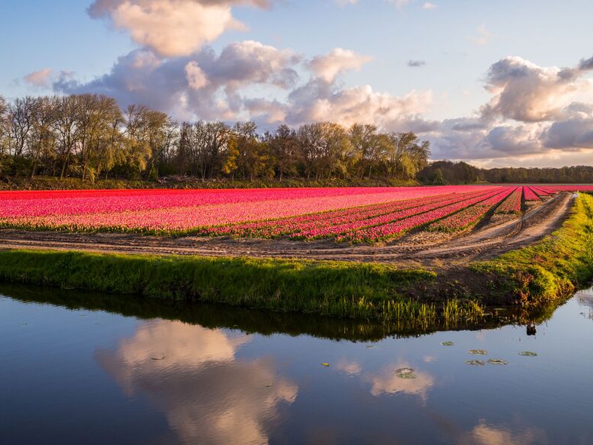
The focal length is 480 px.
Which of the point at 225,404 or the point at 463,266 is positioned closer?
the point at 225,404

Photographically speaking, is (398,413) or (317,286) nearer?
(398,413)

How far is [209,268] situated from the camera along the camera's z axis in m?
14.6

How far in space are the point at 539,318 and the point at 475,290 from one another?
71.4 inches

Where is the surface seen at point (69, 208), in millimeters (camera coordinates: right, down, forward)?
(-15134, -929, 33016)

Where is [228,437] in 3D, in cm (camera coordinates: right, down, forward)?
(-92, 293, 657)

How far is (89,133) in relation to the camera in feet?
230

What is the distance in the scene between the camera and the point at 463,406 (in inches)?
285

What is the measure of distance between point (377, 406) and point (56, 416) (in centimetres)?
480

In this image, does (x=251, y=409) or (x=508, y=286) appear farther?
(x=508, y=286)

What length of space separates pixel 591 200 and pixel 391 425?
204 feet

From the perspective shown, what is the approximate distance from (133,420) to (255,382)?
2055 millimetres

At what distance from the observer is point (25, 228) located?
25170mm

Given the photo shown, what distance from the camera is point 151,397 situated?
7.84 m

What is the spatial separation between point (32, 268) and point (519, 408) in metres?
16.0

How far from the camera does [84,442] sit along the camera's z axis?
6635 millimetres

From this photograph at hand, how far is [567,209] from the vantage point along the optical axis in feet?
132

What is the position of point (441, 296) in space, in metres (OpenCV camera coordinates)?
(3.91, 2.00, 12.64)

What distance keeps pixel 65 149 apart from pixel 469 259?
6966cm

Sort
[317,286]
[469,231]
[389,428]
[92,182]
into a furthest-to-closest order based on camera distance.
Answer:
[92,182], [469,231], [317,286], [389,428]

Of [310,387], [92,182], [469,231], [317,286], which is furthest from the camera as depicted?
[92,182]

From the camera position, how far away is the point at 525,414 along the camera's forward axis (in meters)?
6.92

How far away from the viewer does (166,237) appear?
2257 centimetres
